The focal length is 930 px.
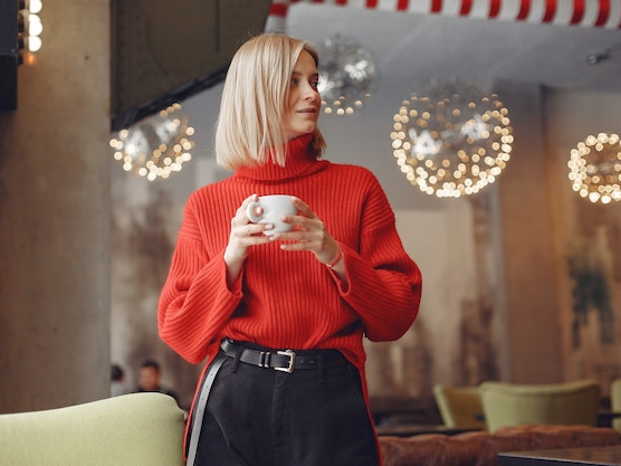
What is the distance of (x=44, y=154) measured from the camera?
11.8 feet

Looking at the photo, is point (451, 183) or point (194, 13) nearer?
point (194, 13)

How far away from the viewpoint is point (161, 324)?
1.92 m

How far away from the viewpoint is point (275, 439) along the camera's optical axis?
5.62 ft

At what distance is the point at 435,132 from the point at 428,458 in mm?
4239

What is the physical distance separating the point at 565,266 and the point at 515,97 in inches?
86.2

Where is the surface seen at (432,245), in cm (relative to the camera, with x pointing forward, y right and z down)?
(1111, 146, 15)

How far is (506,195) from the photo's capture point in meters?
11.5

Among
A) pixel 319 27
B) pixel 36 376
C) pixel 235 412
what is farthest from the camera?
pixel 319 27

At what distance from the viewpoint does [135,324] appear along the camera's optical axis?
9852 millimetres

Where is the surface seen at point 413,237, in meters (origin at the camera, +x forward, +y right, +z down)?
(11.06, 1.23, 0.05)

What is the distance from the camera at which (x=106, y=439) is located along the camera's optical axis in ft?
5.40

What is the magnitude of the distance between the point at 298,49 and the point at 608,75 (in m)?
10.3

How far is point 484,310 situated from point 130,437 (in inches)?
389

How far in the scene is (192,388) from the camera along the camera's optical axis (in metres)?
9.96

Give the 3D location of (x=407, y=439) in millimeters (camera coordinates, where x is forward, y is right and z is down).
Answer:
(3824, 398, 851)

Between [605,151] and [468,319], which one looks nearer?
[605,151]

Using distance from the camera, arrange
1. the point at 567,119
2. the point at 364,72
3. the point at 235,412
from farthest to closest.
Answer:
the point at 567,119, the point at 364,72, the point at 235,412

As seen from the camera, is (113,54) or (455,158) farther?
(455,158)

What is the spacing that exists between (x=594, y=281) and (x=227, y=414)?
1057cm

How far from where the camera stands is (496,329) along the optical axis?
1125 centimetres

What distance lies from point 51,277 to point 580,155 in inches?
235

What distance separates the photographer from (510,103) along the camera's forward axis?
37.7 ft
